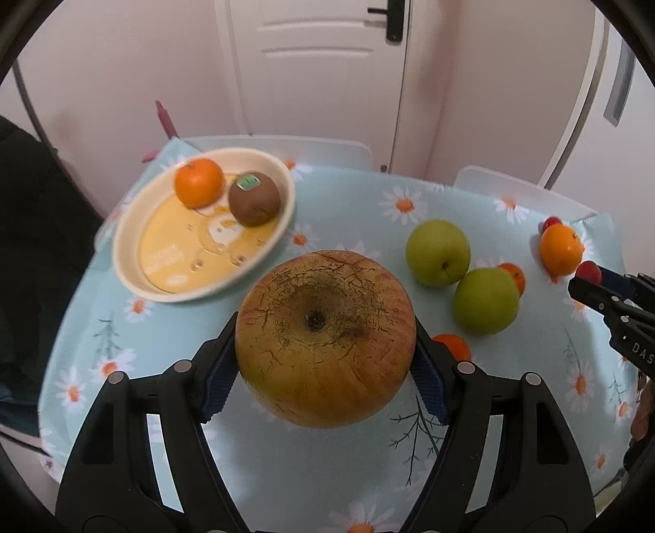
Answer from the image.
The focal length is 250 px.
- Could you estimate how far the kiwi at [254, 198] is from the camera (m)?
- The camera is 0.21m from the kiwi at [254, 198].
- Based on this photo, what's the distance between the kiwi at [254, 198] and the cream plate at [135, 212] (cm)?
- Around 16cm.
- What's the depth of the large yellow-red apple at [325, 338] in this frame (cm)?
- That's 7cm.
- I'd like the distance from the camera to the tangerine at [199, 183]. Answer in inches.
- That's 9in.
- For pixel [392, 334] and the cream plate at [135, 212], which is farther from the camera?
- The cream plate at [135, 212] lies farther out.
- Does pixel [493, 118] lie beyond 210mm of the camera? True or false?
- True
